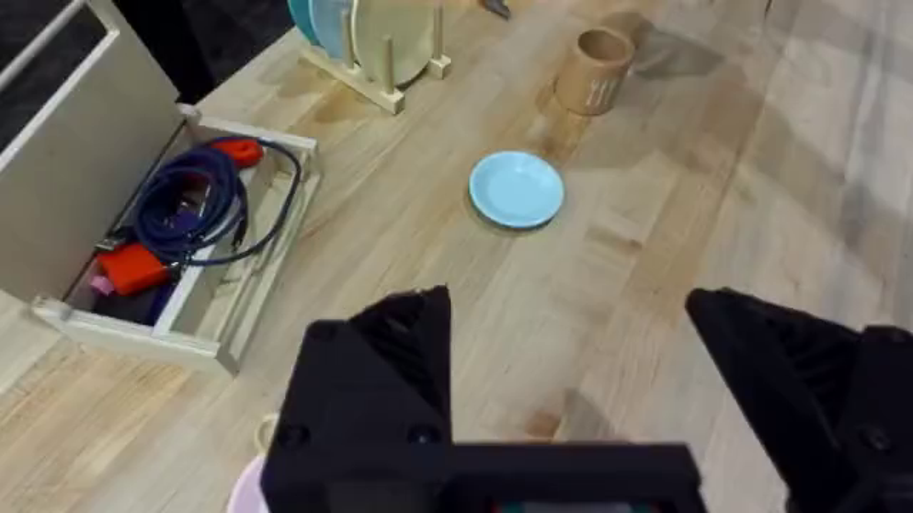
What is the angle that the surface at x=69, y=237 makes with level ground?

81 deg

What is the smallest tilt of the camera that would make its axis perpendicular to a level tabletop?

32 deg

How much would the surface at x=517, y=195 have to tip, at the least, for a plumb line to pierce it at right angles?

1 deg

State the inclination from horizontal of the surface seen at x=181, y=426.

0 deg

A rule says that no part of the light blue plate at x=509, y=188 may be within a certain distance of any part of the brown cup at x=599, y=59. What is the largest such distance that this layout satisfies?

2.9 in

